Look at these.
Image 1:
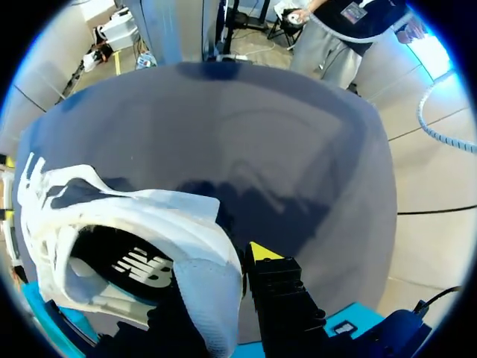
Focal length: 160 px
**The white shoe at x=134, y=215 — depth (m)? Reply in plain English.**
From the viewpoint of this photo, the white shoe at x=134, y=215 is 0.083 meters away.

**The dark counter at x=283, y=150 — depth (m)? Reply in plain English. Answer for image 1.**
The distance between the lens and the dark counter at x=283, y=150 is 0.275 meters.

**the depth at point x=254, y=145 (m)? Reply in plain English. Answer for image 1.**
The camera is separated from point x=254, y=145 by 0.268 meters.

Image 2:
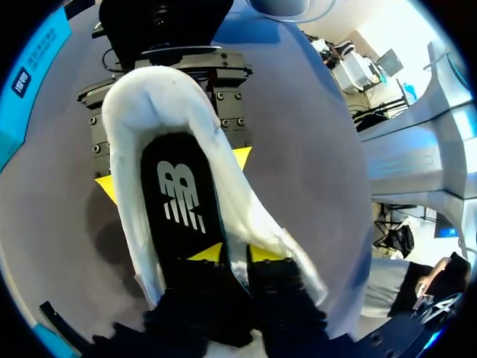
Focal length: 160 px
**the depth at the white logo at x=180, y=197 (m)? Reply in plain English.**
The scene depth at the white logo at x=180, y=197 is 0.105 meters.

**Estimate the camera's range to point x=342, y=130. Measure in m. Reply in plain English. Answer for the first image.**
Looking through the camera, point x=342, y=130 is about 0.313 meters away.

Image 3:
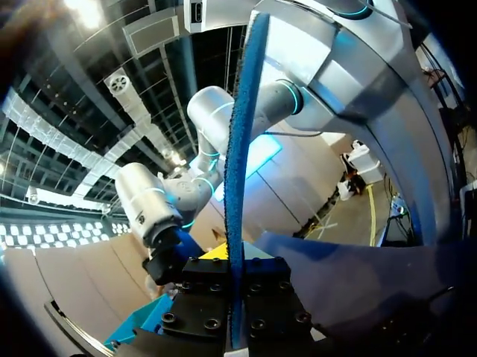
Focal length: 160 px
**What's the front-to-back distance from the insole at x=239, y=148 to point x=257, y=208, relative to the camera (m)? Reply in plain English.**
The front-to-back separation from the insole at x=239, y=148 back to point x=257, y=208 is 2.119 meters.

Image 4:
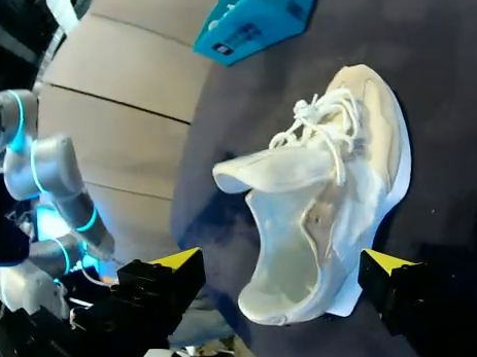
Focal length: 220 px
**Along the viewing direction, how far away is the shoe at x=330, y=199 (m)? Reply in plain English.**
Seen from the camera, the shoe at x=330, y=199 lies at a depth of 0.143 meters.

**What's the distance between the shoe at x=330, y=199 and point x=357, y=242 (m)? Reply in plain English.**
As the crow flies, the shoe at x=330, y=199 to point x=357, y=242 is 0.055 meters.

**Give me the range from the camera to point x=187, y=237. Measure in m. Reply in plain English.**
In this image, the depth of point x=187, y=237 is roughly 0.686 meters.

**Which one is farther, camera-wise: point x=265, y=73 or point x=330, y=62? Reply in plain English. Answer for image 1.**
Comparing point x=265, y=73 with point x=330, y=62, the object at greater depth is point x=330, y=62.

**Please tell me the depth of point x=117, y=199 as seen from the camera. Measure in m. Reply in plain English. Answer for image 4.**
Point x=117, y=199 lies at roughly 1.732 meters from the camera.

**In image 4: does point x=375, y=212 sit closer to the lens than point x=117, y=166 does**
Yes.

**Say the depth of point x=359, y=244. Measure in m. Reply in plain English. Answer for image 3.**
The image puts point x=359, y=244 at a depth of 1.038 meters.

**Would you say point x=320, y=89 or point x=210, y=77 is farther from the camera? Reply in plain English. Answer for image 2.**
Between point x=320, y=89 and point x=210, y=77, the more distant from the lens is point x=320, y=89.

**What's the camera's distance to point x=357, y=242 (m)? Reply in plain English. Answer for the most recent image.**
The distance from the camera to point x=357, y=242 is 0.158 meters.

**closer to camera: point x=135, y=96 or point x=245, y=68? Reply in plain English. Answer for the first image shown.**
Of point x=135, y=96 and point x=245, y=68, nearest the camera position is point x=135, y=96.

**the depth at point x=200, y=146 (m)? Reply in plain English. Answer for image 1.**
The distance between the lens and point x=200, y=146 is 0.253 meters.

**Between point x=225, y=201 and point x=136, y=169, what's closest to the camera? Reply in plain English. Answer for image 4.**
Comparing point x=225, y=201 with point x=136, y=169, the nearer to the camera is point x=225, y=201.

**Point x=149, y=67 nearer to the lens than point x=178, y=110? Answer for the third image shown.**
Yes.

